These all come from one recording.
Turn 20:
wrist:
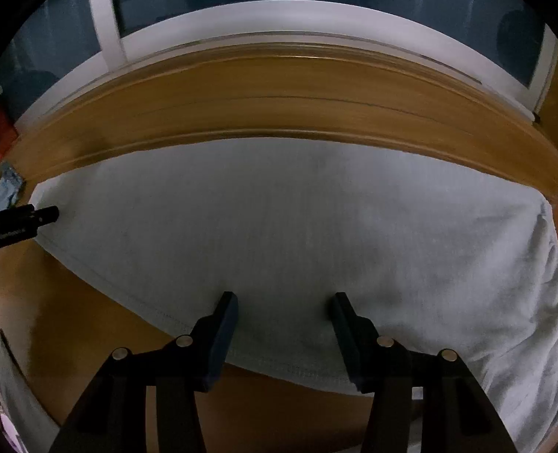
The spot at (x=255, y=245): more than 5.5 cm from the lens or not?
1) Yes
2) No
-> 1
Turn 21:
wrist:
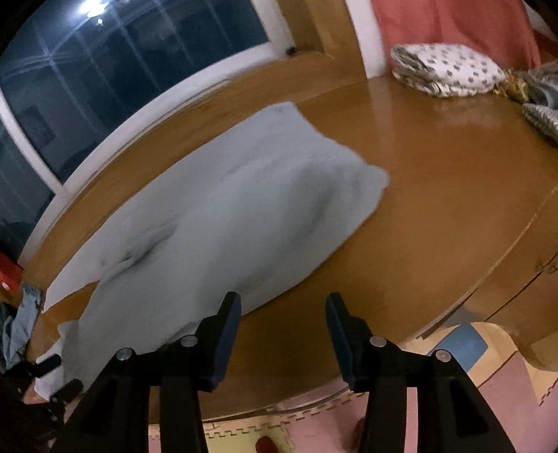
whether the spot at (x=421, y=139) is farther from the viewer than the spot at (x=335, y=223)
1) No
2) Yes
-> 2
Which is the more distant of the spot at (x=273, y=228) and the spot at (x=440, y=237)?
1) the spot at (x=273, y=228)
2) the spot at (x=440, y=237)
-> 1
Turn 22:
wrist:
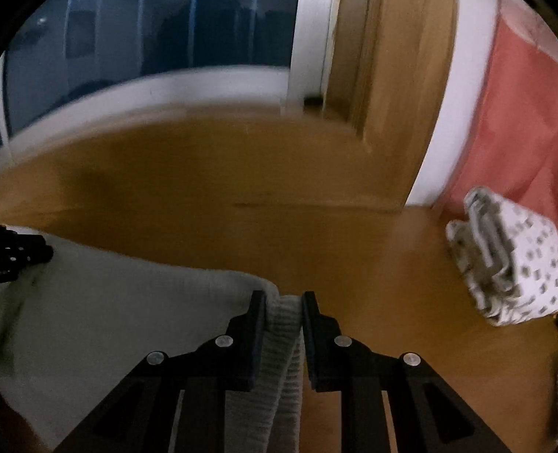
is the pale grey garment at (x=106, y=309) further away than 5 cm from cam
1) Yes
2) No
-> 1
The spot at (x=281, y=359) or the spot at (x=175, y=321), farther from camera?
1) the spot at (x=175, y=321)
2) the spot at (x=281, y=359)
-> 1
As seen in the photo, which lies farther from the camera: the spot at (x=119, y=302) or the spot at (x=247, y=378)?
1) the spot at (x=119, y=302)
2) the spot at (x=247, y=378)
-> 1
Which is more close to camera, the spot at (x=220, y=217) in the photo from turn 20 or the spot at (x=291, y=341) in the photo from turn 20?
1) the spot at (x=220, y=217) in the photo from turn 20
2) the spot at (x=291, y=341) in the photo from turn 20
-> 2
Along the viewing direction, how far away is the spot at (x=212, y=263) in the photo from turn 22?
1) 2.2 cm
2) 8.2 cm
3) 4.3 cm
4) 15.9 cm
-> 4
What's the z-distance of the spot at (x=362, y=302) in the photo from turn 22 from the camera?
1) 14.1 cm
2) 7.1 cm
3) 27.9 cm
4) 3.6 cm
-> 1
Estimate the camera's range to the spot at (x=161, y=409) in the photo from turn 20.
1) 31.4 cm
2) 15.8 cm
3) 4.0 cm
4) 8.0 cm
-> 3
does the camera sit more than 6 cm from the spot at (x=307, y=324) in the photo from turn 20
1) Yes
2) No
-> 1
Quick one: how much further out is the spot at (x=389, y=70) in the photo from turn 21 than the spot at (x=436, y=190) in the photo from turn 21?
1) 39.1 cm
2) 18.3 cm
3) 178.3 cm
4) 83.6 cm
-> 2
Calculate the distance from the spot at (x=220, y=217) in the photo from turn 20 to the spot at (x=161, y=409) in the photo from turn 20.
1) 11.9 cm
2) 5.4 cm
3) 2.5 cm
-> 1
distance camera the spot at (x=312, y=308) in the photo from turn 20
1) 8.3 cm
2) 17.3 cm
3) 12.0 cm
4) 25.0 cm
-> 3
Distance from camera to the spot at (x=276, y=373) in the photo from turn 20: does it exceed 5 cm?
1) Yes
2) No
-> 1
